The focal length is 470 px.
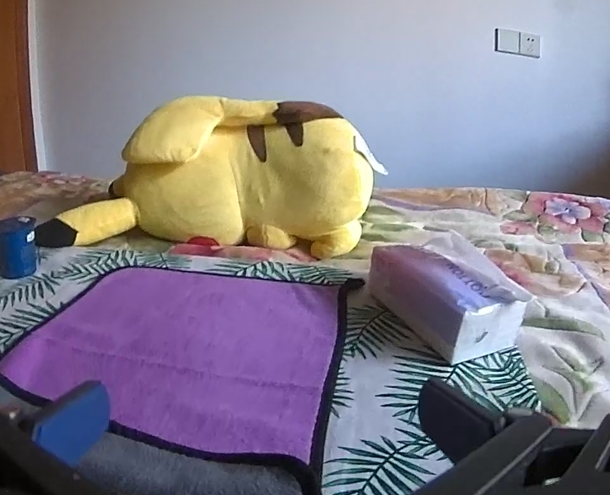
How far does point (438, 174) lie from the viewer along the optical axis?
5.515ft

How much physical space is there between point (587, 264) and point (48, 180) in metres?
1.114

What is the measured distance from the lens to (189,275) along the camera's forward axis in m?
0.553

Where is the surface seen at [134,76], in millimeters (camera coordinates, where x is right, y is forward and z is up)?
(-671, 1719, 699)

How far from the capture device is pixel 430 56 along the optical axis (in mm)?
1539

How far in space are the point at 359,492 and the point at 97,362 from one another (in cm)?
24.7

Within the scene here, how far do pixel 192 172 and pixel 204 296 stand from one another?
0.801ft

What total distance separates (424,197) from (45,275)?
70.1cm

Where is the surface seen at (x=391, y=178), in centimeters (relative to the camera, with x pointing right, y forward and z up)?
(32.0, 171.8, 25.6)

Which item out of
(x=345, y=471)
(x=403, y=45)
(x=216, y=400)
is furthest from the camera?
(x=403, y=45)

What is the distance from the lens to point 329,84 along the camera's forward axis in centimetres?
163.2

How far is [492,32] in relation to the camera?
1.467 metres

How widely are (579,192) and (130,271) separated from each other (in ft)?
5.496

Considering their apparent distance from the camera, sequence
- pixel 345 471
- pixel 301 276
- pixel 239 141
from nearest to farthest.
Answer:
pixel 345 471
pixel 301 276
pixel 239 141

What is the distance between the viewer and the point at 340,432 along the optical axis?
0.322 metres

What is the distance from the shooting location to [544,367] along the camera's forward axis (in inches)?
16.86

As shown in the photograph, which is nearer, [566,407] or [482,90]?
[566,407]

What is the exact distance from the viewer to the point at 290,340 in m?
0.427

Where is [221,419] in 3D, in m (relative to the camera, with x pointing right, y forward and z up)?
(-0.060, 0.322, -0.124)

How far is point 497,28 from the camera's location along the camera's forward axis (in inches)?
57.49

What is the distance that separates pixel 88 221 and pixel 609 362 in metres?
0.715

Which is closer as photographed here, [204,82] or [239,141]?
[239,141]

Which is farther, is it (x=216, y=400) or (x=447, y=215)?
(x=447, y=215)
